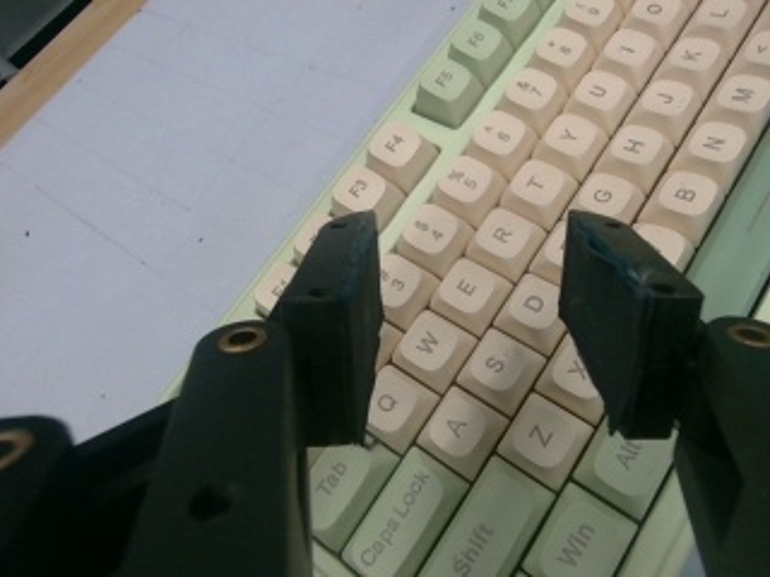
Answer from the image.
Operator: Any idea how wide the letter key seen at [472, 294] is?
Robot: roughly 1.7 centimeters
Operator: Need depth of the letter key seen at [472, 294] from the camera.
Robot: roughly 14.4 centimeters
